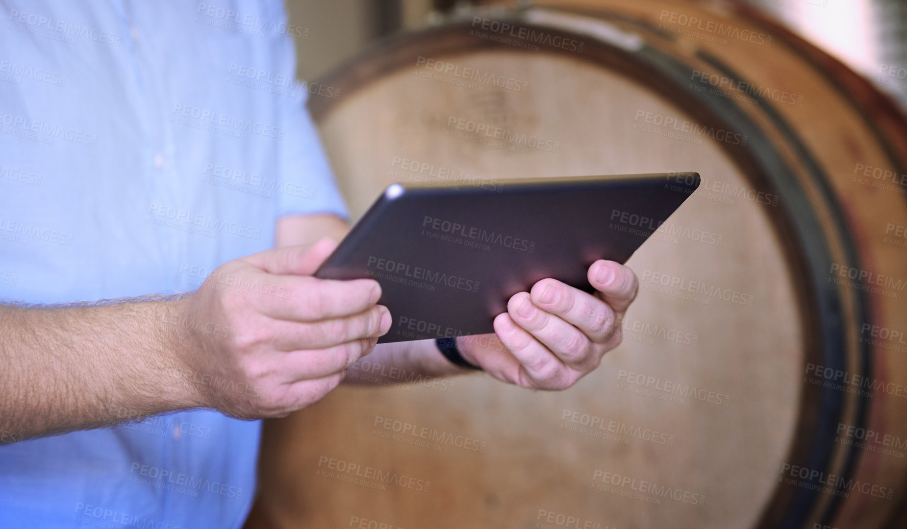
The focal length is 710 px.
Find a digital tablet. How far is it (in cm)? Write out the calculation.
Location: (494, 243)
Edge pixels: (314, 276), (698, 183)
Size in the image = sqrt((698 - 314)^2 + (276 - 183)^2) = 395 px
Actual size ≈ 22.0 cm
Distance = focal length * actual size / size in the image = 710 * 22.0 / 395 = 39.5 cm
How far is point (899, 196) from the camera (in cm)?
55.2
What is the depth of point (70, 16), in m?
0.550
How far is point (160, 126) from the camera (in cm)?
58.3
